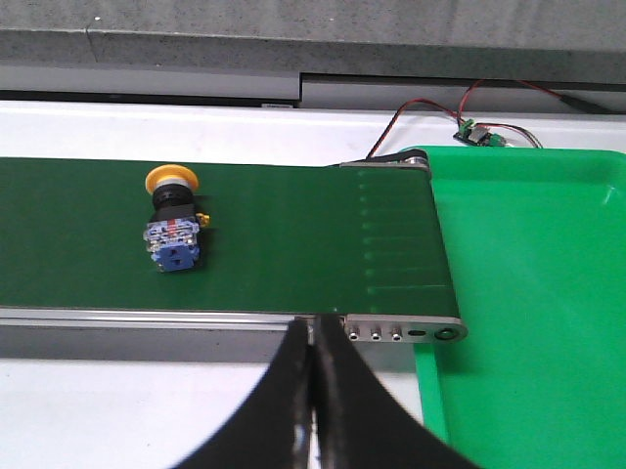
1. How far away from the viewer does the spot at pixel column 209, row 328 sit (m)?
0.321 m.
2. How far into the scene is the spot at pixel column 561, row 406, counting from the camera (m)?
0.339 m.
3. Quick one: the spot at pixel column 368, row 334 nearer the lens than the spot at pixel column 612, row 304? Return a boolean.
True
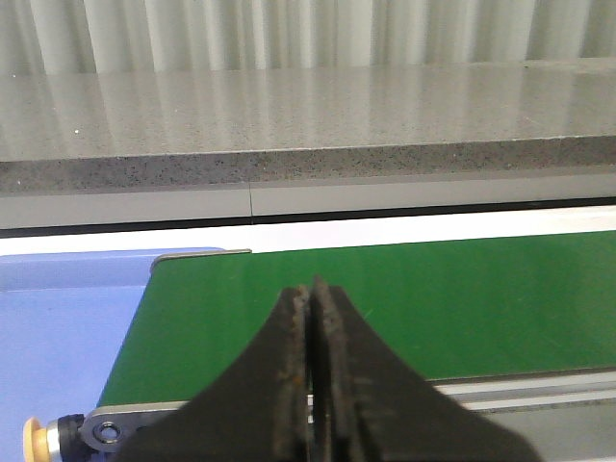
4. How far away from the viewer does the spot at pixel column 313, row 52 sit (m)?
1.036 m.
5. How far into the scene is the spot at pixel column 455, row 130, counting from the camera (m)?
0.598 m.
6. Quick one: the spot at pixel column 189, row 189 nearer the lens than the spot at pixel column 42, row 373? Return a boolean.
False
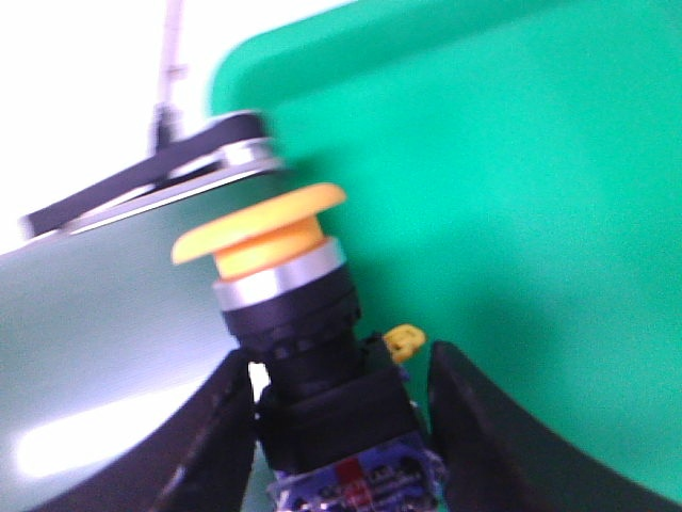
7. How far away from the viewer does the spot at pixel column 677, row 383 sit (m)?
0.238 m.
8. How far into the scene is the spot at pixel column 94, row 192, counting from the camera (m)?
0.214 m.
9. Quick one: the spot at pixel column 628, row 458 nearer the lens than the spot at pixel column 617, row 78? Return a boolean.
True
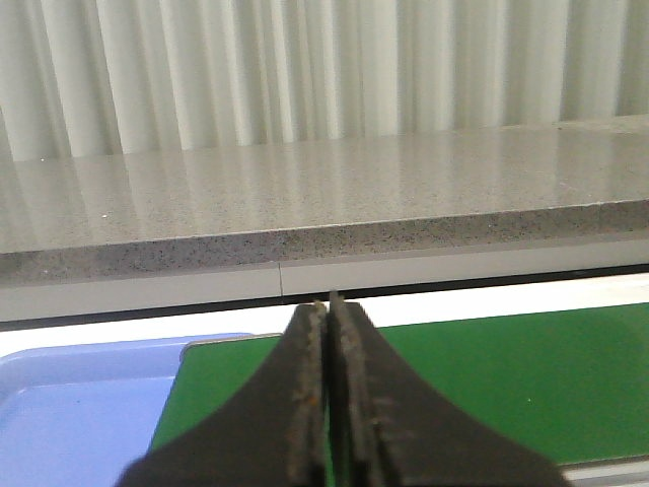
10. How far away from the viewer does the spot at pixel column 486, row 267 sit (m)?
0.594 m.
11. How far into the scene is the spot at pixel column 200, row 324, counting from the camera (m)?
0.556 m.
